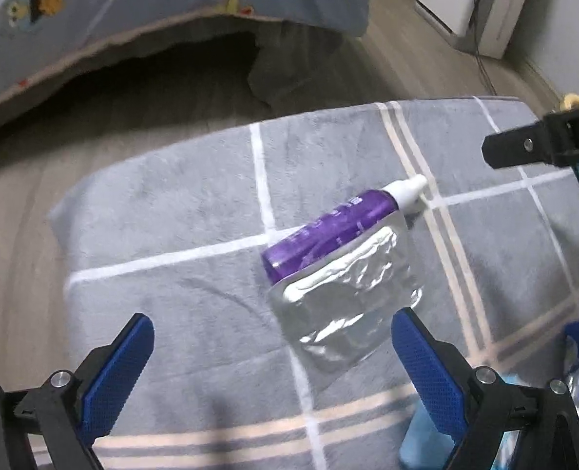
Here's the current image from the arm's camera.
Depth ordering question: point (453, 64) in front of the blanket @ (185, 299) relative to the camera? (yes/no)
No
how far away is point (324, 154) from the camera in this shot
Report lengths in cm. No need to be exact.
23 cm
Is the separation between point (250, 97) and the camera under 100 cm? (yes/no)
Yes
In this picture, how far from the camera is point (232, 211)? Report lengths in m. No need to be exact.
0.20 m
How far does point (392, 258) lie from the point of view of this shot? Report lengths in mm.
166 mm
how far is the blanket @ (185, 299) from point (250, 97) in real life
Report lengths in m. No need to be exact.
0.53 m
